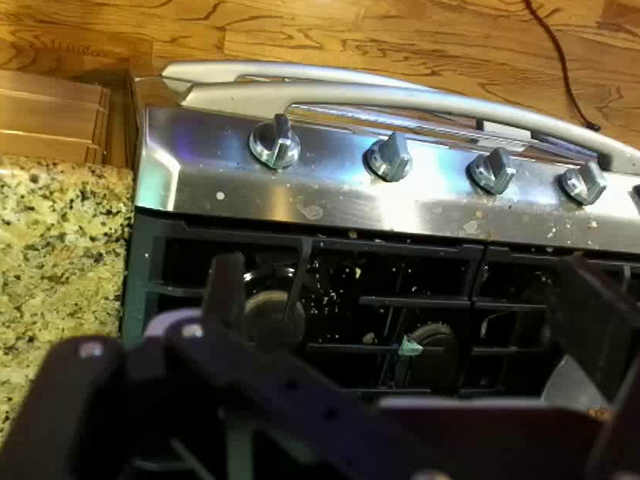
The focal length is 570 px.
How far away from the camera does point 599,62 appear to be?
1.73 meters

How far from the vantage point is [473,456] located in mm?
86

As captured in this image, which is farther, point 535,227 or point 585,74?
point 585,74

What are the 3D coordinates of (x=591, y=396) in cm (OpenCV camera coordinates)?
(36.3, 21.0, 78.3)

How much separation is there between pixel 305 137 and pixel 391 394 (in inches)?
13.04

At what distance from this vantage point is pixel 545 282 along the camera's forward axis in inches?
27.90

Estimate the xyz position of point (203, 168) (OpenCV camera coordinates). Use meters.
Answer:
(-0.108, -0.066, 0.519)

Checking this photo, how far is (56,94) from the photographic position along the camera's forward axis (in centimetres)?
99.4

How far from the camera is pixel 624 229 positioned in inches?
28.10

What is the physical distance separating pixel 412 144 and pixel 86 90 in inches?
29.63

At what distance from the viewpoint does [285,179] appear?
541 mm

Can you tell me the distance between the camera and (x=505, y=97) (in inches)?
65.53

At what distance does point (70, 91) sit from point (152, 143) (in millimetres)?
651

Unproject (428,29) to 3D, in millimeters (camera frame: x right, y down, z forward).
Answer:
(286, -562, 1517)

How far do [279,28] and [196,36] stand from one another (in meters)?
0.20

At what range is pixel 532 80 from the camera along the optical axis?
1.67 meters

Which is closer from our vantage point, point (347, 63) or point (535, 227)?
point (535, 227)

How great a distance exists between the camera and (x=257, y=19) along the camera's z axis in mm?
1367

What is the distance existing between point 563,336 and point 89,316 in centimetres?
49.0

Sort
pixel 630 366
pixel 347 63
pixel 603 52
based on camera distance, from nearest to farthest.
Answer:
pixel 630 366, pixel 347 63, pixel 603 52

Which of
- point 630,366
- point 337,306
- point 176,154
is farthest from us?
point 337,306

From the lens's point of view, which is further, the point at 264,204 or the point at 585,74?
the point at 585,74
